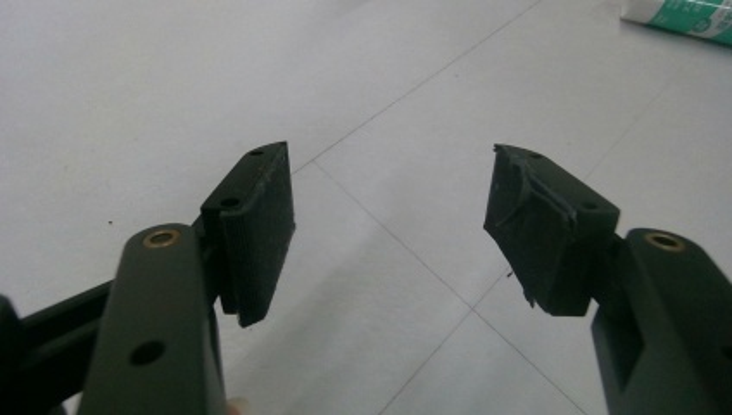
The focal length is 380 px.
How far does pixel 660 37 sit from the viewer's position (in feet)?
0.75

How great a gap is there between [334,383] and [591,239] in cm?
9.1

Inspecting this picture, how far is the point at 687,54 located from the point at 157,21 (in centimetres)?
31.1

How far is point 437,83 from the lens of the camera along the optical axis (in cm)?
19.8

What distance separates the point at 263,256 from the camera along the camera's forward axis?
0.287 ft

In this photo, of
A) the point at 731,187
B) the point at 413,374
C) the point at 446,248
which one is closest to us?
the point at 413,374

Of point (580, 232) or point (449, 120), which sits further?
point (449, 120)

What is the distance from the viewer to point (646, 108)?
7.75 inches

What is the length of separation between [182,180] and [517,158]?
0.441 ft

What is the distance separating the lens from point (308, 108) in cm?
18.5

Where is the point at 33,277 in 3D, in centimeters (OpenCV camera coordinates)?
(-12.3, 2.6, 13.7)

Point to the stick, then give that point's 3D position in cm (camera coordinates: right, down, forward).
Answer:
(682, 19), at (18.4, -10.9, 21.7)

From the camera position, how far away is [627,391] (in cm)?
6.4

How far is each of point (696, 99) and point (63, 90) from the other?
330 mm

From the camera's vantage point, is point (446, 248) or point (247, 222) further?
point (446, 248)

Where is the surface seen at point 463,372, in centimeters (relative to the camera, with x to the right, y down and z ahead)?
(3.3, 5.7, 12.8)

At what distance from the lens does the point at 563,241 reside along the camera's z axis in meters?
0.08

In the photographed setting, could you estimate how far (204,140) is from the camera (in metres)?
0.17
